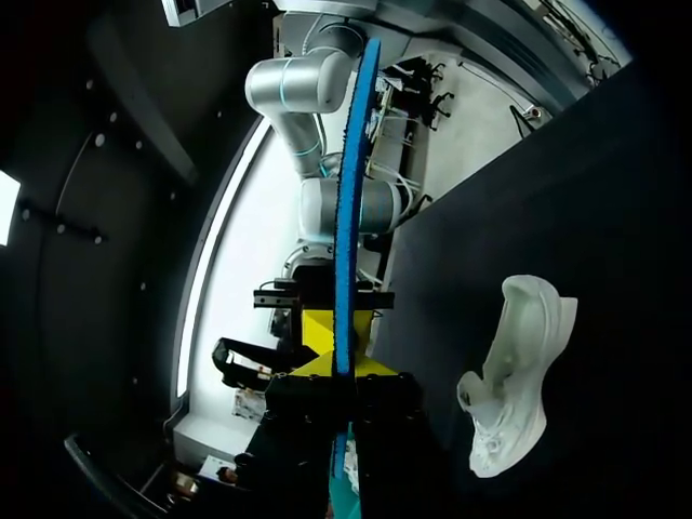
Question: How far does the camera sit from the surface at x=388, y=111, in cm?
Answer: That's 318.2 cm.

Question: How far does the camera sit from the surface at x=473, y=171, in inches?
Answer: 65.3 in.

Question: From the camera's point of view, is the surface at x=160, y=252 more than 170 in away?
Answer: nope

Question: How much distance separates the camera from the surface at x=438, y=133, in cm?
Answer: 250.7 cm from the camera.

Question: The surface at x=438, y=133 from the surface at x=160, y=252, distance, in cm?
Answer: The distance is about 409.0 cm.

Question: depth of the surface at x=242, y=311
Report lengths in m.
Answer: It's roughly 2.870 m from the lens.

